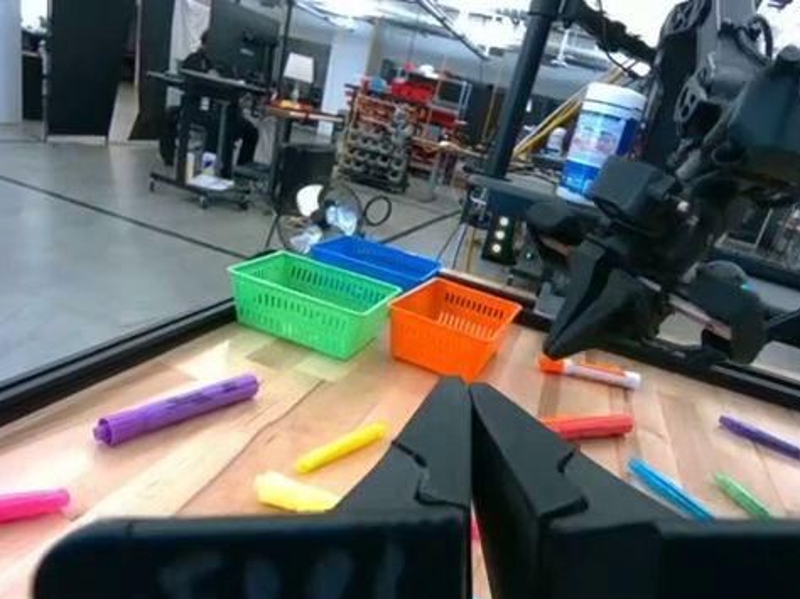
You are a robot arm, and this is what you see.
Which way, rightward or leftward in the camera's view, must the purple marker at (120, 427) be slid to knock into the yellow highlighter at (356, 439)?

rightward

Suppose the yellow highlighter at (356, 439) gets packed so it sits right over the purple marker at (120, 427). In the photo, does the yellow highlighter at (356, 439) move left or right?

left

